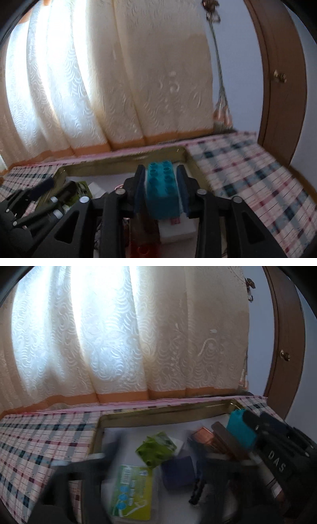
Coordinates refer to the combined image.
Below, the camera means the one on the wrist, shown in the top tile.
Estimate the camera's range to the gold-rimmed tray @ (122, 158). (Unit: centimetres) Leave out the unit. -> 22.8
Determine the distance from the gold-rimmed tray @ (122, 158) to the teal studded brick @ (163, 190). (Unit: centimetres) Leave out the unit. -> 15.1
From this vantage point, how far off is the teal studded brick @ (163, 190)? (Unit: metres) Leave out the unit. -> 0.097
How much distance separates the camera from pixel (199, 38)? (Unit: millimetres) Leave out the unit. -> 212
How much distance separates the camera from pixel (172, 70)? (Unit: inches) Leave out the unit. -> 9.8
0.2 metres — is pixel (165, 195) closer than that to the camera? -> Yes.
